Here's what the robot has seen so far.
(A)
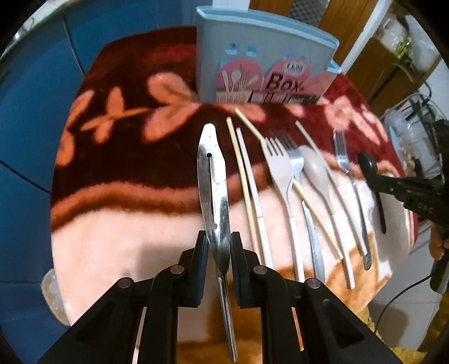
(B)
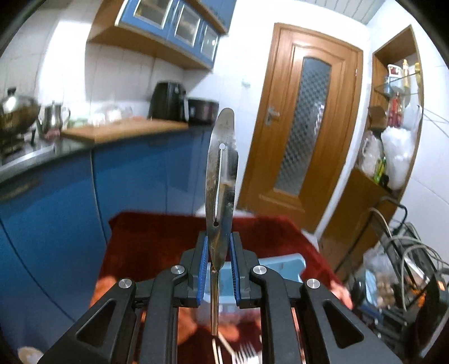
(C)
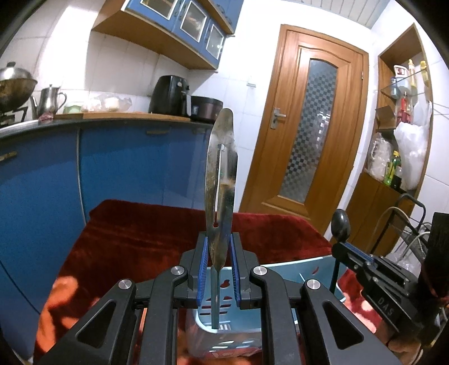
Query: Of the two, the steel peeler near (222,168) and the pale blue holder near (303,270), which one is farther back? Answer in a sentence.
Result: It's the pale blue holder.
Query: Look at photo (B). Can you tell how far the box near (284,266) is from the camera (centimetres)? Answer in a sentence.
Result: It's 29.0 cm away.
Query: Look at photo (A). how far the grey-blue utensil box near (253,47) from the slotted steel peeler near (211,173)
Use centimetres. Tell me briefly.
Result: About 11.8 cm apart.
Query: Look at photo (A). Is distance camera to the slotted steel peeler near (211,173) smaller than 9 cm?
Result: No.
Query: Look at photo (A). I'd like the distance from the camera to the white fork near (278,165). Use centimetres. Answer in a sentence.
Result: The white fork near (278,165) sits about 14.3 cm away.
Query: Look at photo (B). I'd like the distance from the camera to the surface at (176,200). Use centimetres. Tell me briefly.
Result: 113.3 cm.
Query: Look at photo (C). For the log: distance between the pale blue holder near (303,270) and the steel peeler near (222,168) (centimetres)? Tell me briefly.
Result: Looks like 15.6 cm.
